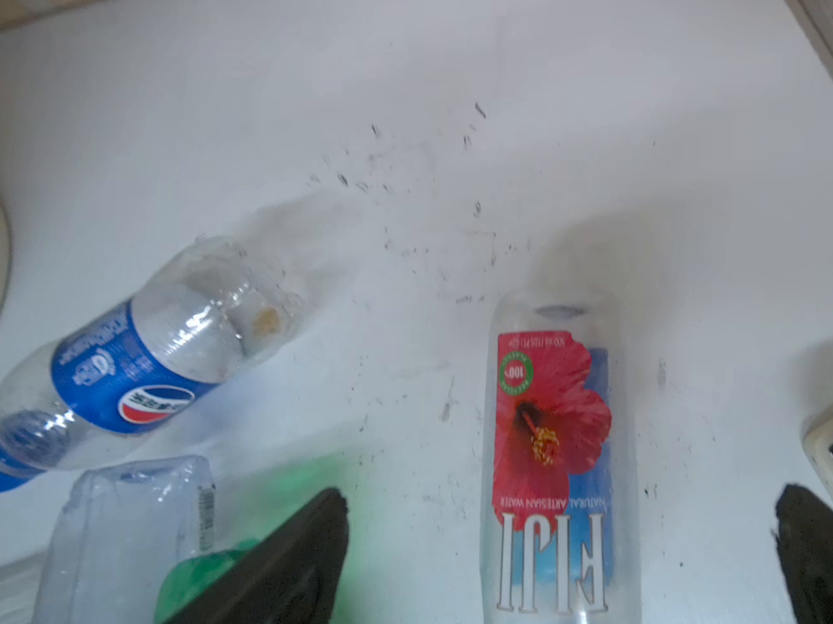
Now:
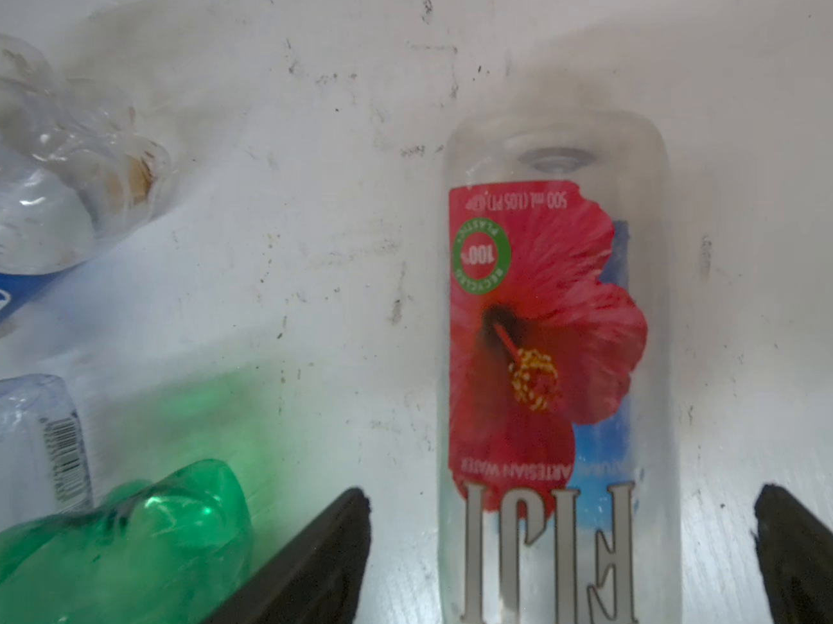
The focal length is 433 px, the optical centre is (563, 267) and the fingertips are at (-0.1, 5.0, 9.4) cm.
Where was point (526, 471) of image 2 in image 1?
[540, 503]
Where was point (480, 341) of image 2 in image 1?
[513, 424]
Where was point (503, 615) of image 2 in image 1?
[524, 601]
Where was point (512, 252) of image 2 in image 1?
[533, 371]
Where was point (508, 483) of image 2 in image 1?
[529, 511]
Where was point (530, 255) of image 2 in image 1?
[544, 372]
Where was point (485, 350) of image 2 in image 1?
[516, 430]
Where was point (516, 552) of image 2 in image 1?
[533, 557]
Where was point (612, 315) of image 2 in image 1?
[591, 408]
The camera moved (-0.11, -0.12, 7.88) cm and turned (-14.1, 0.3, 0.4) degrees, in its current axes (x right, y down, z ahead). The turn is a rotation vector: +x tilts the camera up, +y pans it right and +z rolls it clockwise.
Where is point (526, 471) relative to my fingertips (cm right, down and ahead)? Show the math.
Same point in image 1: (540, 503)
Lens distortion: small, but non-square pixels can throw off triangulation
Depth ~ 9.4 cm
Right of the camera ~ -0.8 cm
Down from the camera ~ 4.2 cm
From the fingertips = (right, down, depth) - fingertips = (-0.8, 4.2, 9.4) - (-0.1, 5.0, 9.4) = (-0.7, -0.8, 0.0) cm
Would the fingertips close on that exact spot? yes
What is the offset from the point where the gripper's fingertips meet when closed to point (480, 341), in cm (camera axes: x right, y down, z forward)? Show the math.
Same point in image 1: (513, 424)
Lens distortion: small
Corrected for the turn = (513, 424) rotated by (14.1, -0.3, -0.4) degrees = (514, 312)
Shift in x = 514 - 480 = 34 px
Pixels from centre = 514 - 563 = -49 px
Depth = (focal length * move right - pixels from centre * move ahead) / shift = (433 * (-0.11) - (-49) * 7.88) / 34 = (-47.63 - (-386.12)) / 34 = 338.49 / 34 = 10.0 cm
Right of the camera = (x - centre x) * depth / focal length = (480 - 563) * 10.0 / 433 = -1.9 cm
Down from the camera = (y - centre y) * depth / focal length = (341 - 267) * 10.0 / 433 = 1.7 cm
From the fingertips = (right, down, depth) - fingertips = (-1.9, 1.7, 10.0) - (-0.1, 5.0, 9.4) = (-1.8, -3.3, 0.6) cm
Would the fingertips close on that exact spot? no
